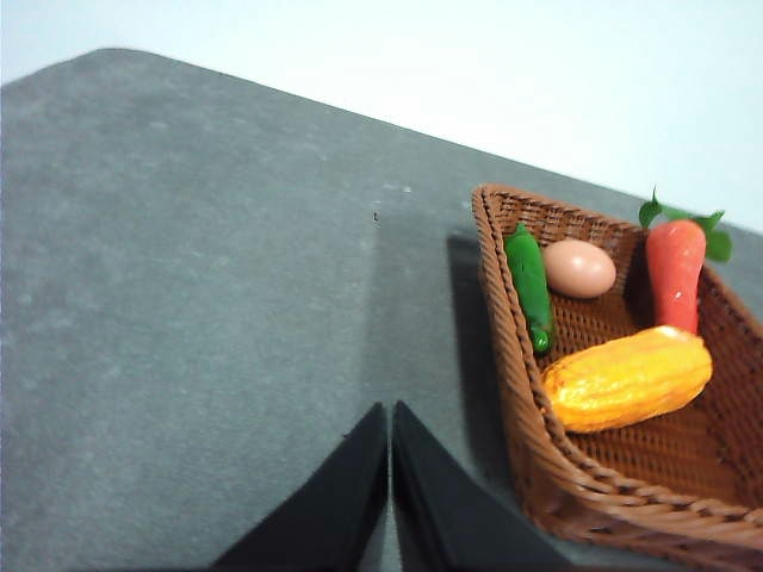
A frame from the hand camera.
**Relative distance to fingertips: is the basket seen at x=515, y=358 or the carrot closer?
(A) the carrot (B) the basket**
B

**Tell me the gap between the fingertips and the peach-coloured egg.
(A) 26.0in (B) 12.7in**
B

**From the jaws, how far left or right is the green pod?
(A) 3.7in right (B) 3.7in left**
A

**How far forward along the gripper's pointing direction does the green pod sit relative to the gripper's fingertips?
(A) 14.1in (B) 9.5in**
B

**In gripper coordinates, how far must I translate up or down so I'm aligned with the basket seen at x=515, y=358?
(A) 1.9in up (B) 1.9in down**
B

